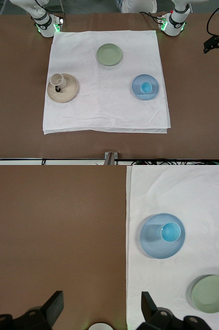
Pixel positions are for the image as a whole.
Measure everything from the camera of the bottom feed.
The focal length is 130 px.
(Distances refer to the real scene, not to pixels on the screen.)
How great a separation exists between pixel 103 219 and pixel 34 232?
1.044 feet

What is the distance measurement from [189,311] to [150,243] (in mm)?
406

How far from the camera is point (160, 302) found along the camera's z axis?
65.3 centimetres

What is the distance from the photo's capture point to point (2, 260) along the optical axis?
2.038 ft

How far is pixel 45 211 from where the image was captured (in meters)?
0.58

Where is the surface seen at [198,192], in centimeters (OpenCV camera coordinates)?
(37.0, -23.5, 55.2)

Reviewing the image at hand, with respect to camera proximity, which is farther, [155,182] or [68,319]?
[68,319]

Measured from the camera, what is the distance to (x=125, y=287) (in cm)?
64.1

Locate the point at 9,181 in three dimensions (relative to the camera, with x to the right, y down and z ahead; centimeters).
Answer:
(-42.5, -28.5, 55.4)

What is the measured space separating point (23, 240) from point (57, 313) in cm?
59.0

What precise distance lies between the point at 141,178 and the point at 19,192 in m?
0.52

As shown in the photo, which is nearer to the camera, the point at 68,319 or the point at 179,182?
the point at 179,182

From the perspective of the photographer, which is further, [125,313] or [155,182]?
[125,313]

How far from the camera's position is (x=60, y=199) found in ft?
1.86

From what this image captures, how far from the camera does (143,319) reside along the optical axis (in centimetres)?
67.2

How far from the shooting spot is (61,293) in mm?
147

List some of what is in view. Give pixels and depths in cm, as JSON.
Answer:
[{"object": "cup", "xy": [170, 232], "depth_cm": 54.7}, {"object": "plate", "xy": [150, 241], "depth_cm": 59.1}]

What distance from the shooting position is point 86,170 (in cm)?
54.4
